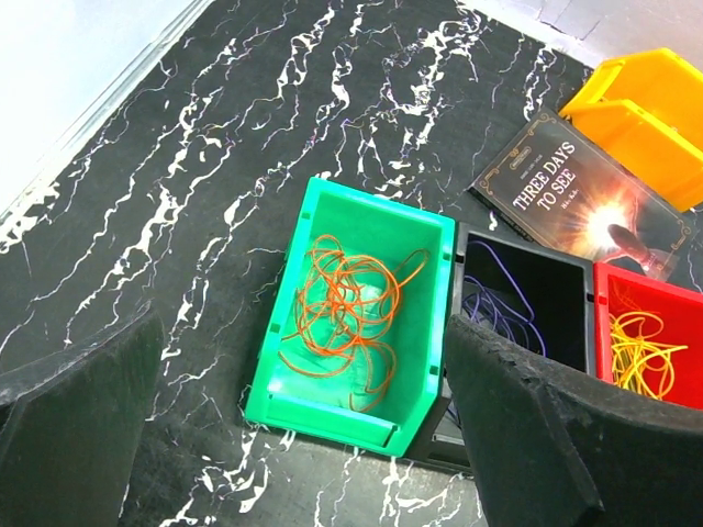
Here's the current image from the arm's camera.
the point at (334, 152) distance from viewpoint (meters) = 0.479
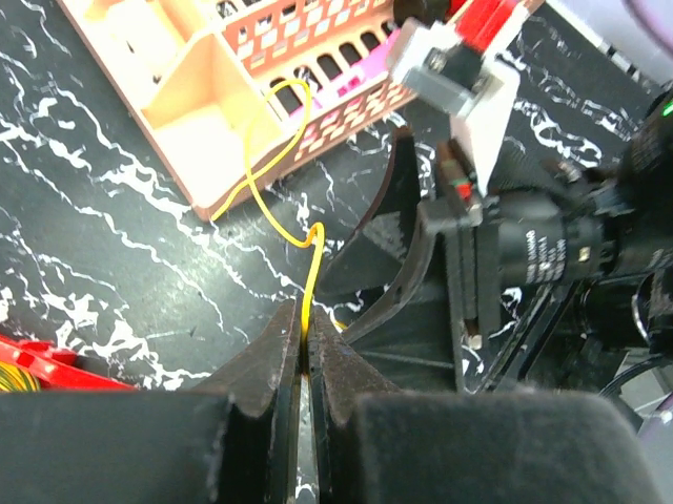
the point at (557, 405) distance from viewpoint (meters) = 0.034
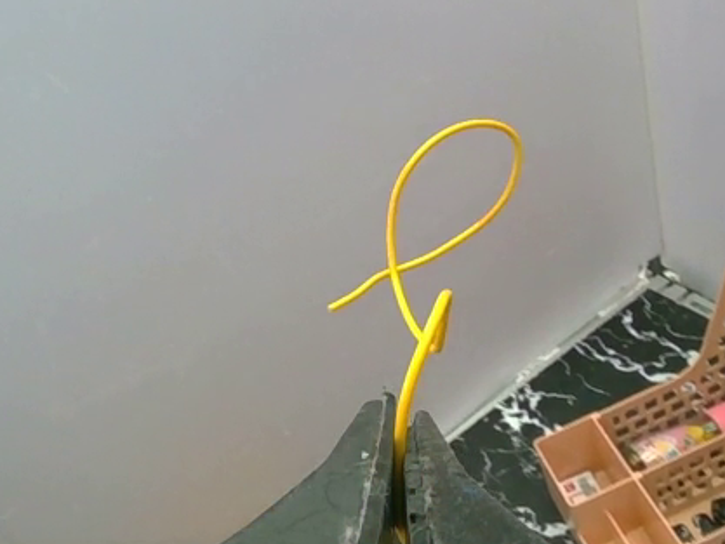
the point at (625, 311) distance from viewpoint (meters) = 0.919
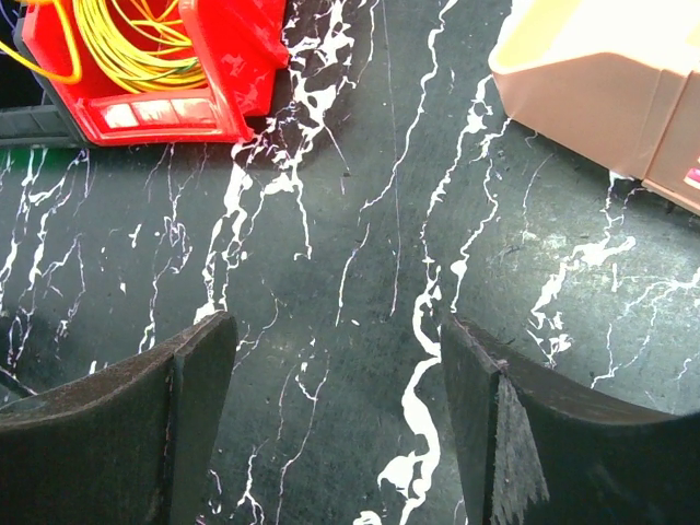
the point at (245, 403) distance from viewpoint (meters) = 0.256
